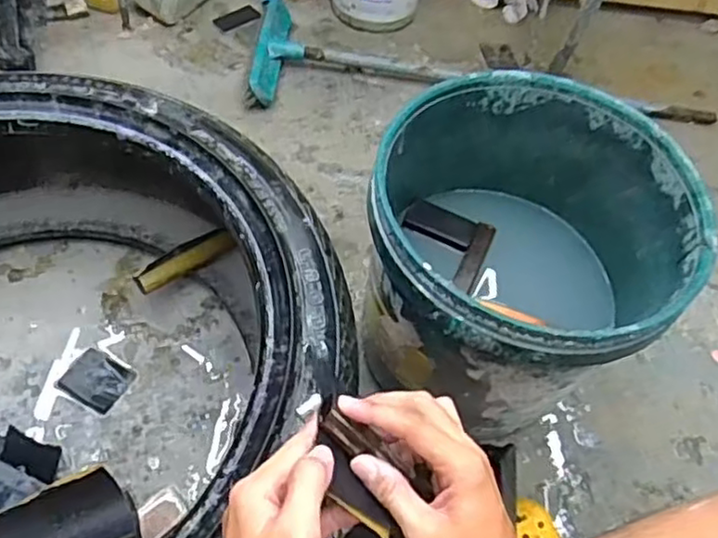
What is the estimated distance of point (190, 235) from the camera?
90.5 cm

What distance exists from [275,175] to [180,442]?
329 millimetres

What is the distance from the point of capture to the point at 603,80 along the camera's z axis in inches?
49.07

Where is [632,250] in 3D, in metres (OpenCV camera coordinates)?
(0.298, -0.021, 0.750)

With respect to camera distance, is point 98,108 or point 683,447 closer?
point 98,108

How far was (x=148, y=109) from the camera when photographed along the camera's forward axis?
28.14 inches

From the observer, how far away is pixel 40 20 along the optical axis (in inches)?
41.26

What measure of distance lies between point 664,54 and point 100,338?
1.133 meters

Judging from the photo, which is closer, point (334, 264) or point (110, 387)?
point (334, 264)

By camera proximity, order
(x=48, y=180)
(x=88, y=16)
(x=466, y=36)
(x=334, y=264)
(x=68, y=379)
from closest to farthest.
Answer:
1. (x=334, y=264)
2. (x=68, y=379)
3. (x=48, y=180)
4. (x=88, y=16)
5. (x=466, y=36)

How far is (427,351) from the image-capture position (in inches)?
26.16

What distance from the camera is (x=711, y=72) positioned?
4.139 feet

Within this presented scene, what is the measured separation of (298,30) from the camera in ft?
3.995

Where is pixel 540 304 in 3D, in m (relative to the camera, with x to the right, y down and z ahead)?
(0.217, 0.041, 0.822)

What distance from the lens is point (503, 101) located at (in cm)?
72.2

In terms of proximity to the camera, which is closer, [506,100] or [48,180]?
[506,100]

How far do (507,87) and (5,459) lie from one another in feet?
2.238

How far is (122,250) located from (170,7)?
0.502m

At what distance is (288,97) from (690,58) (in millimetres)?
767

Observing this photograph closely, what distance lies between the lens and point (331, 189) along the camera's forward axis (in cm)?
101.2

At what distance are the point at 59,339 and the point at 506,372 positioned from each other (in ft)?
1.793

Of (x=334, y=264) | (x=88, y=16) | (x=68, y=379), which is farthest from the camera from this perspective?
(x=88, y=16)

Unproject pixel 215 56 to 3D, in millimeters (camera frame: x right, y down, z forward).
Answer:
(-255, -378, 1151)
